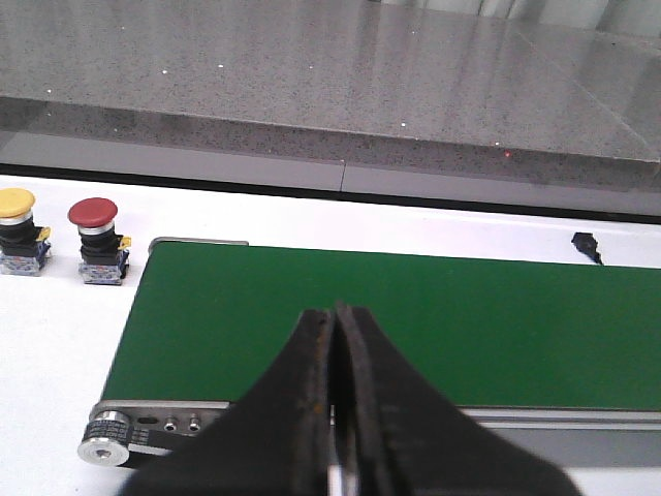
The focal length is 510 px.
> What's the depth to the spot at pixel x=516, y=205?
around 65.5 centimetres
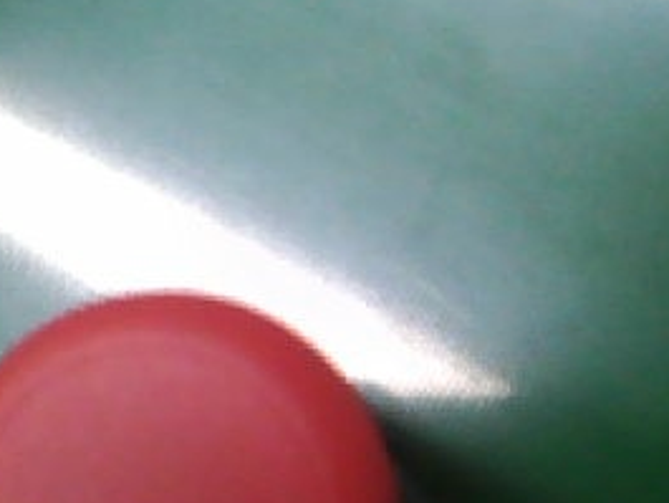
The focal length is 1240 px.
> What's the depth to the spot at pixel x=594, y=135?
around 17.2 centimetres
